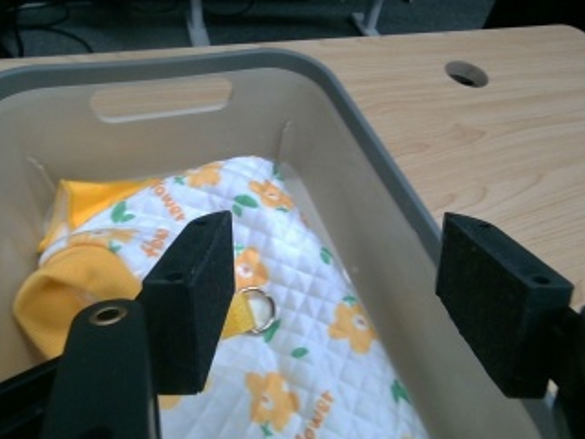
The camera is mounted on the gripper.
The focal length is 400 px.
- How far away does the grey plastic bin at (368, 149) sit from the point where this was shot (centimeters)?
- About 20.9 cm.
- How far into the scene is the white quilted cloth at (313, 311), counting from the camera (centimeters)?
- About 20.4 cm.
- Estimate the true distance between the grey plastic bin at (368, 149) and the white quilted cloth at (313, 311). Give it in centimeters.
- About 9.0 cm.
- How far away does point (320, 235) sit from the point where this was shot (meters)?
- About 0.268 m.
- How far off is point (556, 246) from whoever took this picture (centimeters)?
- About 29.7 cm.
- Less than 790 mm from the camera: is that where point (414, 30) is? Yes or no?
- No.
